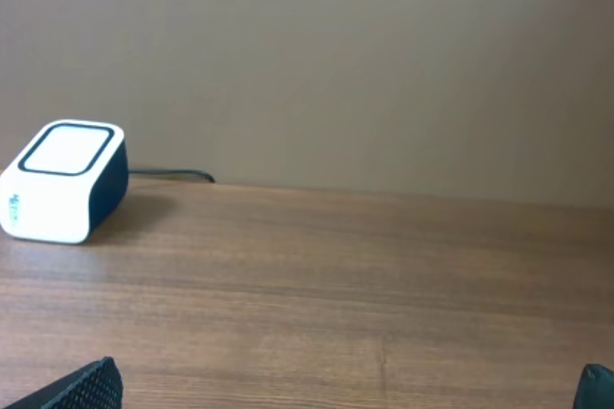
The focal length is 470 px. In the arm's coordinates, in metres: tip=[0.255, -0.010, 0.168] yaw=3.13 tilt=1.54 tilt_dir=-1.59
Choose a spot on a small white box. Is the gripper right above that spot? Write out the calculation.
Small white box: at (63, 184)
Spot straight below the gripper: below the image
Gap right in the image ≈ -0.261 m
Gap up in the image ≈ 0.337 m
Image right, in the arm's axes = (cos(yaw), sin(yaw)) = (cos(3.13), sin(3.13)) = (-1.000, 0.012)
Image up, in the arm's axes = (-sin(yaw), cos(yaw)) = (-0.012, -1.000)
Move = gap right · image right + gap up · image up = -0.261 · (-1.000, 0.012) + 0.337 · (-0.012, -1.000) = (0.257, -0.340) m
Goal = tip + move = (0.255, -0.010) + (0.257, -0.340) = (0.512, -0.350) m
Length of the move = √(0.257² + (-0.340)²) = 0.426 m
Lined up (within 0.02 m)? 0.426 ≥ 0.02, so no
